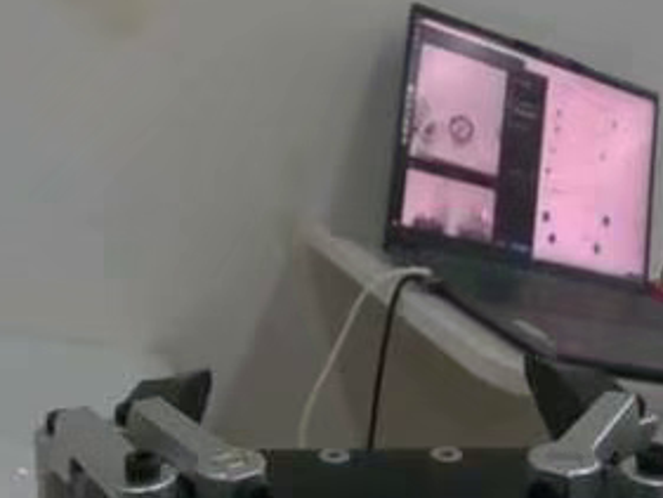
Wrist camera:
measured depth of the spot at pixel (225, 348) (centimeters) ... 82.2
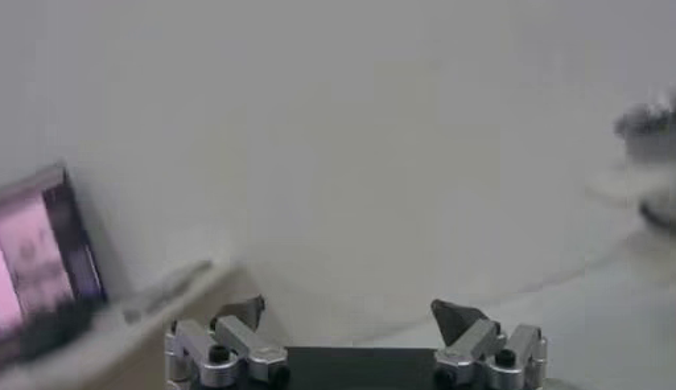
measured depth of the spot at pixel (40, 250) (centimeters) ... 74.7
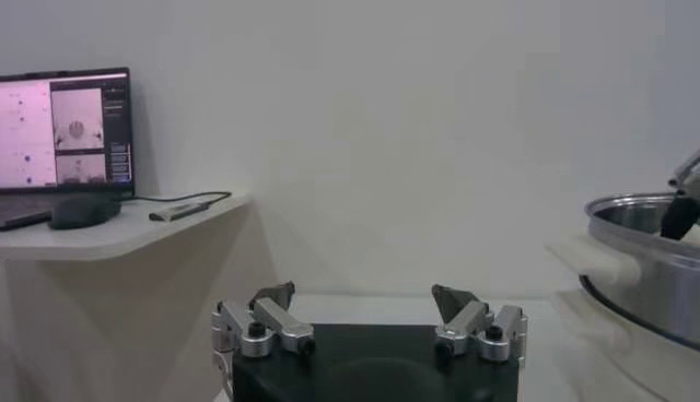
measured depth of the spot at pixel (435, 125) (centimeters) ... 62.9
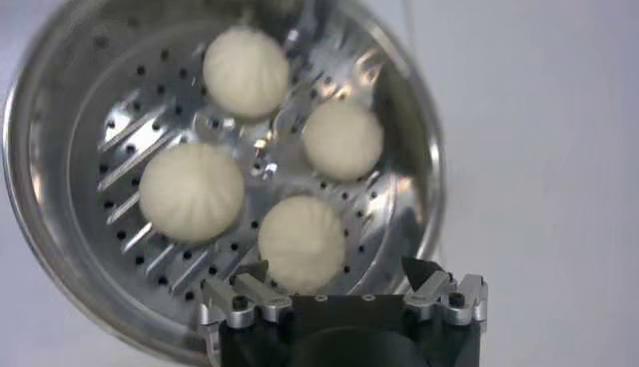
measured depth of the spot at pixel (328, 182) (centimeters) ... 30.9
